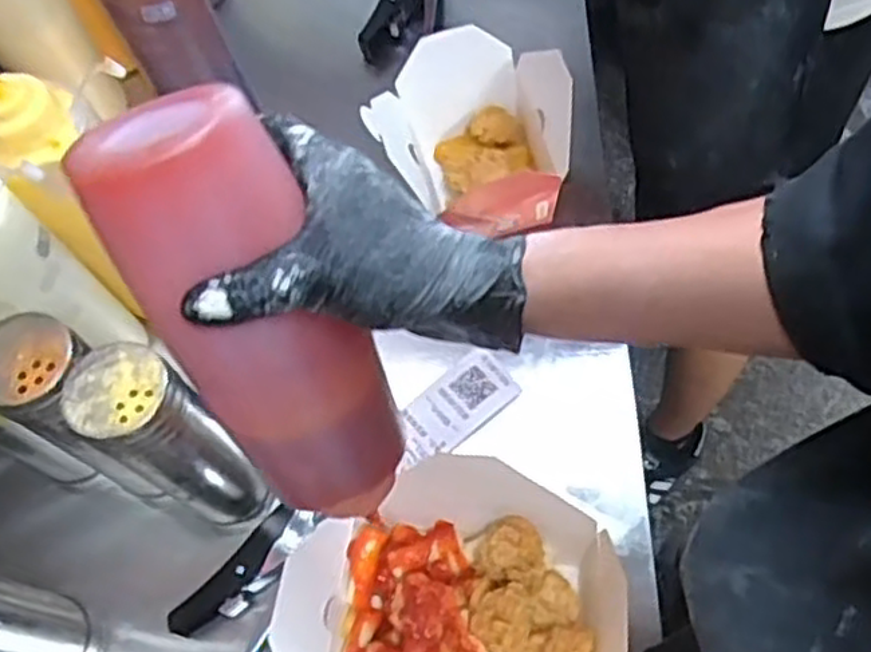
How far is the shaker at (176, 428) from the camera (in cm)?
58.8
